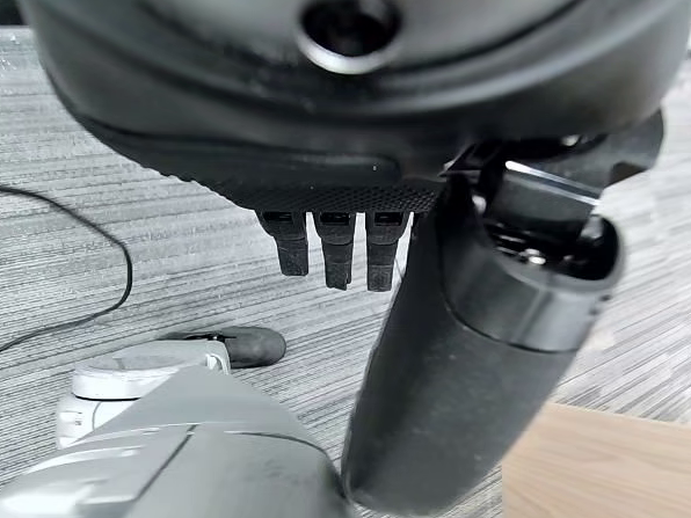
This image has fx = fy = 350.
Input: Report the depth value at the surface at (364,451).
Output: 0.075 metres
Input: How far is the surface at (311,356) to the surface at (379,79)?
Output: 0.610 metres
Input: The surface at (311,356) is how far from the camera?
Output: 0.619 metres
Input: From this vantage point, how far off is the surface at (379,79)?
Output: 0.044 metres
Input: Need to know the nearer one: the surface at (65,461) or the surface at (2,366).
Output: the surface at (65,461)
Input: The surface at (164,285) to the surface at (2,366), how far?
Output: 0.210 metres
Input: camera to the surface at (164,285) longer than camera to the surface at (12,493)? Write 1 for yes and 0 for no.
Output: 1
